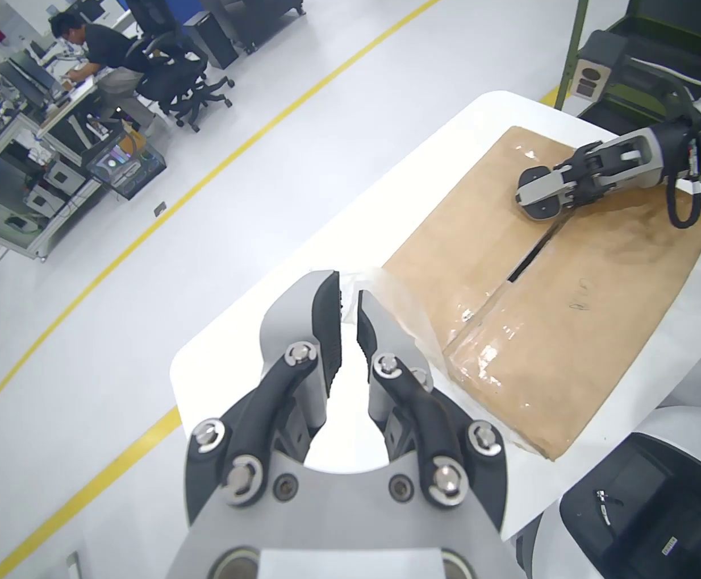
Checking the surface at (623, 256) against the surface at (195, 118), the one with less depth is the surface at (623, 256).
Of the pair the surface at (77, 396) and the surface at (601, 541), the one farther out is the surface at (77, 396).
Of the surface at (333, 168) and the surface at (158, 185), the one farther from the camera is the surface at (158, 185).
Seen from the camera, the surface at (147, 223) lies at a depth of 209 centimetres.
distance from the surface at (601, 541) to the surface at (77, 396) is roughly 252 centimetres
